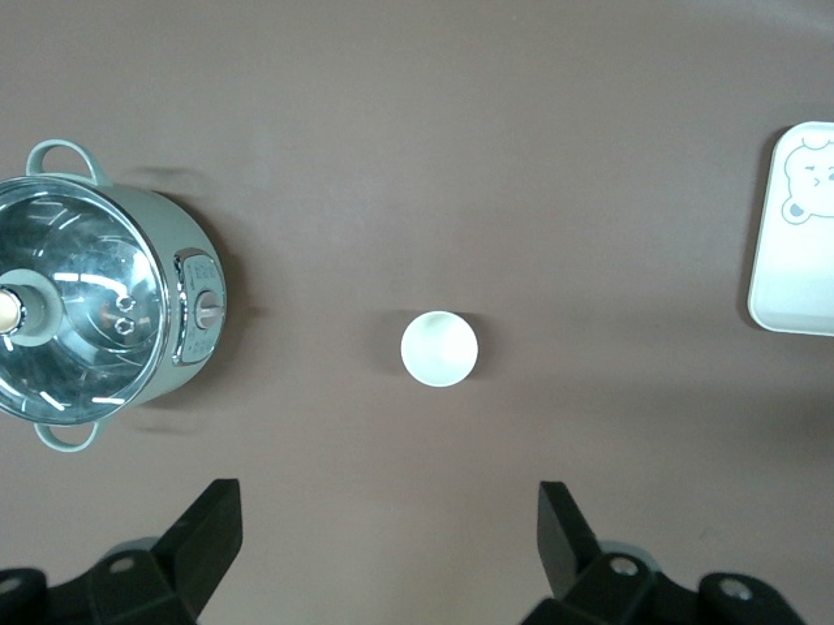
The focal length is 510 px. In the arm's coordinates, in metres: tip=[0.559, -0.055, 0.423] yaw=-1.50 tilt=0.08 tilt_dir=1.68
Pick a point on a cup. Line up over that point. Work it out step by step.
Cup: at (438, 348)
Spot straight below the gripper: (439, 347)
Error right in the image ≈ 0.000 m
Error up in the image ≈ 0.000 m
Image right, in the arm's axes = (cos(yaw), sin(yaw)) = (cos(-1.50), sin(-1.50)) = (0.071, -0.997)
Image up, in the arm's axes = (-sin(yaw), cos(yaw)) = (0.997, 0.071)
Move = error right × image right + error up × image up = 0.000 × (0.071, -0.997) + 0.000 × (0.997, 0.071) = (0.000, 0.000) m
New position = tip + move = (0.559, -0.055) + (0.000, 0.000) = (0.559, -0.055) m
Distance to move = √(0.000² + 0.000²) = 0.000 m
Already lined up (within 0.02 m)? 0.000 < 0.02, so yes
